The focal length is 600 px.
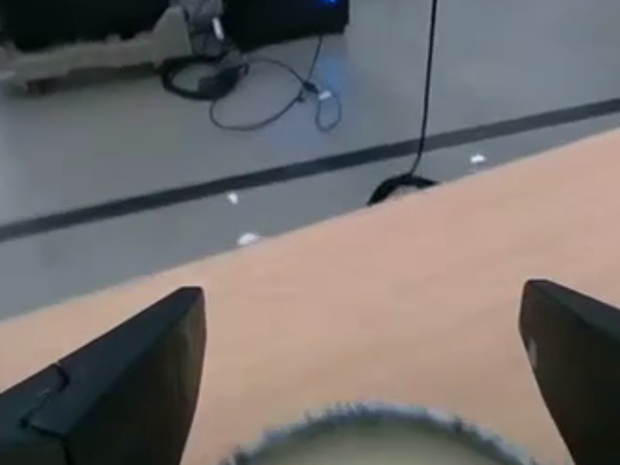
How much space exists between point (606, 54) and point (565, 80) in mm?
264

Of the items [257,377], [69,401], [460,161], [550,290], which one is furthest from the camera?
[460,161]

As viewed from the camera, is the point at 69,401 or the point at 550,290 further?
the point at 550,290

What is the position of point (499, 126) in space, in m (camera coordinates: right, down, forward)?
(0.592, -0.334, 1.862)

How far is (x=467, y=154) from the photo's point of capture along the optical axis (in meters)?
1.78

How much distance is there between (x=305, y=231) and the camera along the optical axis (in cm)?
15.8

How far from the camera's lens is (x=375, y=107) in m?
1.94

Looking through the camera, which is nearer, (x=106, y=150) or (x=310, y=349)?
(x=310, y=349)

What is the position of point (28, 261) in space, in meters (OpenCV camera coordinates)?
(-0.715, 0.071, 1.511)

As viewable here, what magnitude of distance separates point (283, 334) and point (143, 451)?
0.06 m

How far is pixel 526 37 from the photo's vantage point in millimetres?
2254

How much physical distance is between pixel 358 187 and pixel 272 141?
340 mm

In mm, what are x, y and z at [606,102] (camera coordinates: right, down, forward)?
(969, -427, 1937)

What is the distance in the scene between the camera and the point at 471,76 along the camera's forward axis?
2.07 metres

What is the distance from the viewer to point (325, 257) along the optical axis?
0.15 meters

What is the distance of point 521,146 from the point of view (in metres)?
1.78

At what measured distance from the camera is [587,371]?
0.286 ft

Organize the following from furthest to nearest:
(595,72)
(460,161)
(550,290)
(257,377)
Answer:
(595,72) > (460,161) > (257,377) > (550,290)

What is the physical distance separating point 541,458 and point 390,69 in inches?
82.88

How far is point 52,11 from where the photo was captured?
1.99 metres

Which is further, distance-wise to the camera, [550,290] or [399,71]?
[399,71]

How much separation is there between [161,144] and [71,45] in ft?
1.90

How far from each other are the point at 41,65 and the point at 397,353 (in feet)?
7.20
